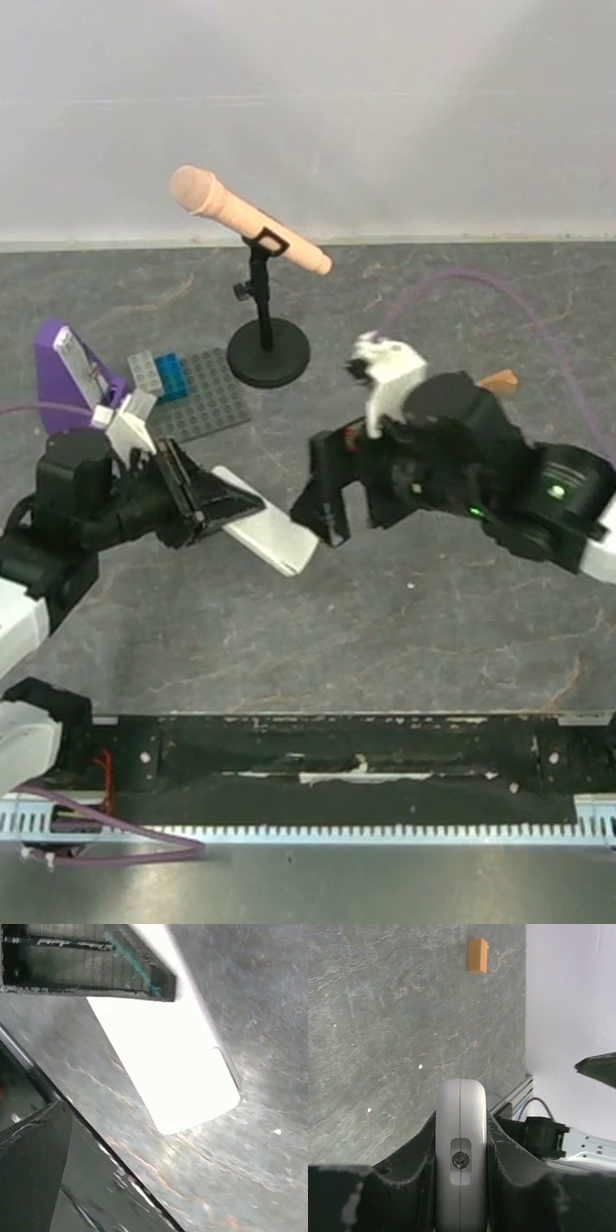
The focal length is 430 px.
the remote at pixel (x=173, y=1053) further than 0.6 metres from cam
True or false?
False.

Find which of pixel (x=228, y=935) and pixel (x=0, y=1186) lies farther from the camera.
pixel (x=228, y=935)

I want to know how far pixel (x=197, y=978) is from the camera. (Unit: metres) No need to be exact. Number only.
0.39

